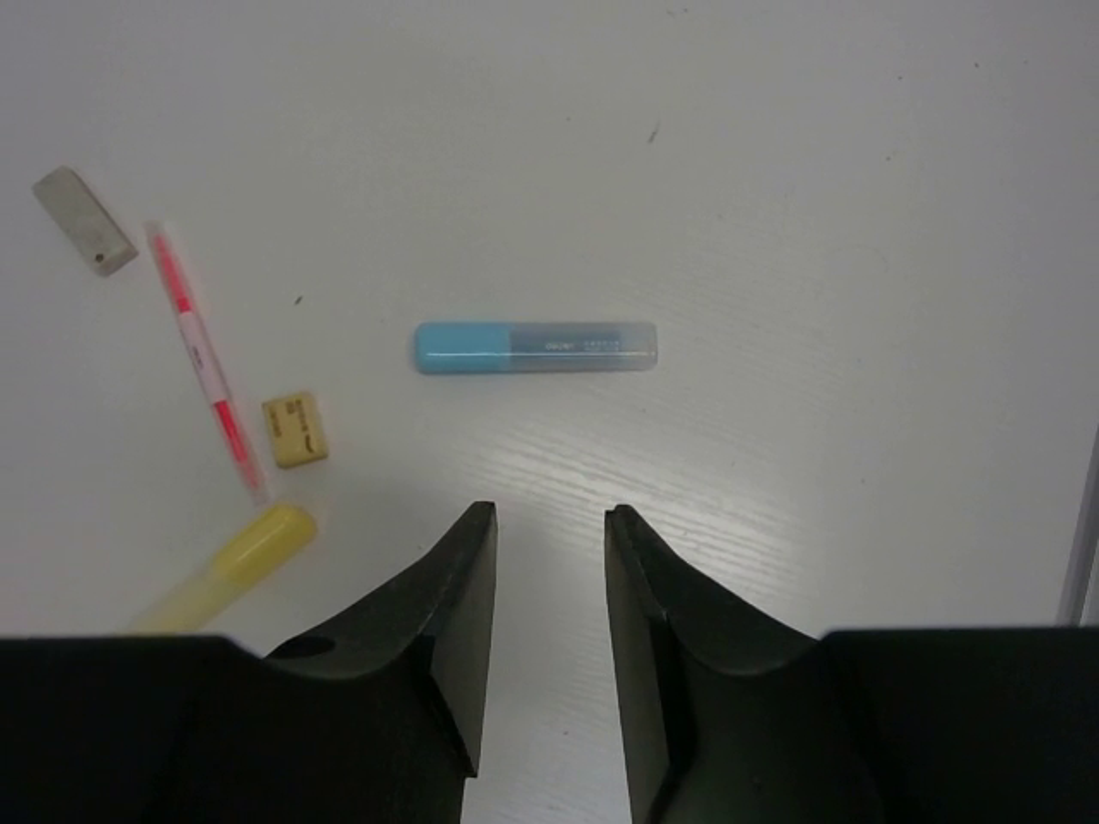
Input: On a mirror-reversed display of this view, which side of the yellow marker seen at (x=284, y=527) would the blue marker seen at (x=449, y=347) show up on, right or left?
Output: left
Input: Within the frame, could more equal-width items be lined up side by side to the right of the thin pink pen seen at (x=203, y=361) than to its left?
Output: yes
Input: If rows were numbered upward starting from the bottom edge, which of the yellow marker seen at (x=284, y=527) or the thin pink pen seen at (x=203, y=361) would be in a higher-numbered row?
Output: the thin pink pen
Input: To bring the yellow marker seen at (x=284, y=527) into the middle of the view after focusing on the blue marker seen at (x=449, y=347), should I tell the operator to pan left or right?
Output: left
